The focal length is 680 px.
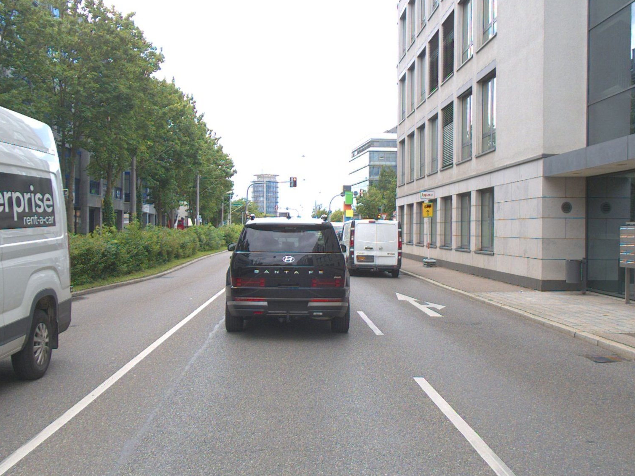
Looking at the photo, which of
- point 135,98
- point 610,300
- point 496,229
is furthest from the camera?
point 135,98

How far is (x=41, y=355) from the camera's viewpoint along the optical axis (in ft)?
24.0

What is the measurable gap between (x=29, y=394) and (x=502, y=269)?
54.1 feet

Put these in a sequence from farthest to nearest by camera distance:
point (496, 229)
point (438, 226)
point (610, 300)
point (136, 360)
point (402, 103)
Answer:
point (402, 103), point (438, 226), point (496, 229), point (610, 300), point (136, 360)

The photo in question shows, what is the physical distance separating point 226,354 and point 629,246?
9557 millimetres

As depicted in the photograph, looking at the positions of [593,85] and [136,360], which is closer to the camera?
[136,360]

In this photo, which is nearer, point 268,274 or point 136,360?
point 136,360

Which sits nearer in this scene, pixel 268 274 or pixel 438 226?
pixel 268 274

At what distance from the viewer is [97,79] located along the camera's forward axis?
110ft

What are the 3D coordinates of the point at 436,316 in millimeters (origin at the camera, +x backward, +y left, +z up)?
(-12833, -2222, -1406)

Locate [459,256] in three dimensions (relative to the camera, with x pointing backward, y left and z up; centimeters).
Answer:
(-2578, -534, -65)

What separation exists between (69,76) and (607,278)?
2387 centimetres

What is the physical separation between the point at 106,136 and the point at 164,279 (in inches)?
646

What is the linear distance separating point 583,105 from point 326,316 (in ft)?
36.9

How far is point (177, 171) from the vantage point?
62813mm

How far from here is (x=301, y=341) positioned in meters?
9.63

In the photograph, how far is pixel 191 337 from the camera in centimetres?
987

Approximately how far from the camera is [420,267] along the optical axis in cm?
2829

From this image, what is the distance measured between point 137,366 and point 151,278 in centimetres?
1542

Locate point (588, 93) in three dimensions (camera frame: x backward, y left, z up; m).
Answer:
(-17.39, -6.85, 3.49)

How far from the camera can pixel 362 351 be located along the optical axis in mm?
8939

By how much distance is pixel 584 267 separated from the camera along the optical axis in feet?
54.6

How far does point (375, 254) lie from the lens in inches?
920
